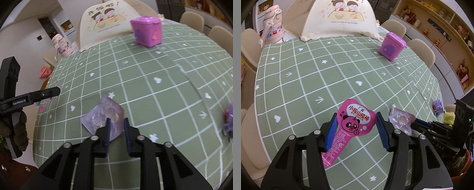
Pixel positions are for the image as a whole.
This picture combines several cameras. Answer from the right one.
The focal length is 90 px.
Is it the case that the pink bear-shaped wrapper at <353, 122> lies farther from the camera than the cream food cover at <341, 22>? no
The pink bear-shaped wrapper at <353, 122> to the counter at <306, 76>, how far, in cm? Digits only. 15.1
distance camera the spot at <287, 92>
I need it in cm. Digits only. 14.6
